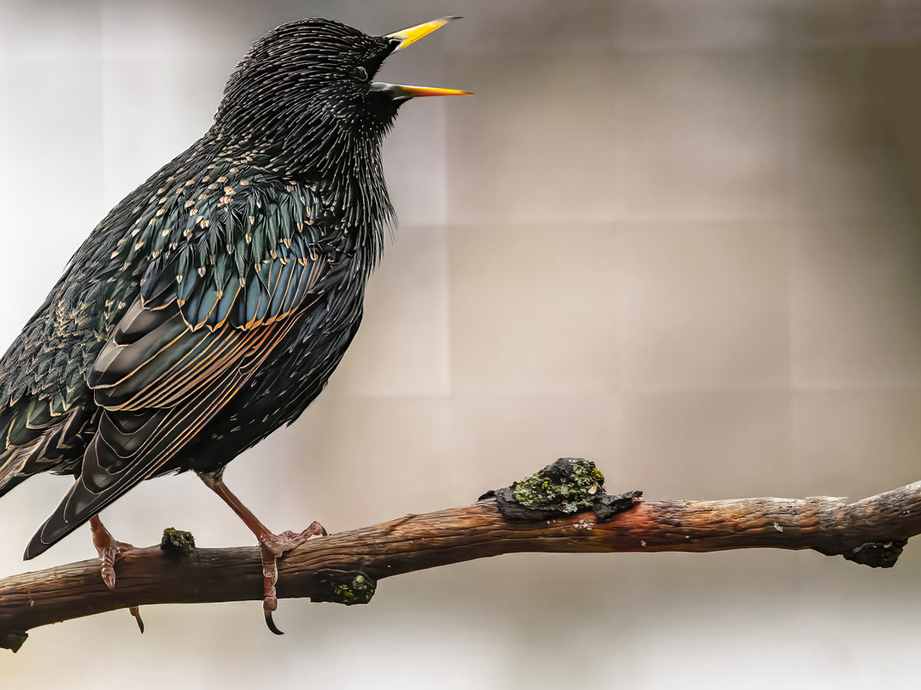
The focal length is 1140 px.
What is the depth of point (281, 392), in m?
0.29
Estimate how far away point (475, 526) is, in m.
0.28
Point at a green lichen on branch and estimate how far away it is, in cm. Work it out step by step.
Location: (561, 494)
Edges: (483, 496), (641, 492)
Apparent size = √((641 - 483)² + (496 - 492)²) = 158 px
Actual size ≈ 3.7 cm
Depth = focal length · actual size / apparent size = 1140 · 3.7 / 158 = 26.7 cm
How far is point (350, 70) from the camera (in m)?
0.31
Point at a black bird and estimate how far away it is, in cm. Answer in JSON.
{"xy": [199, 301], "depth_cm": 29.1}
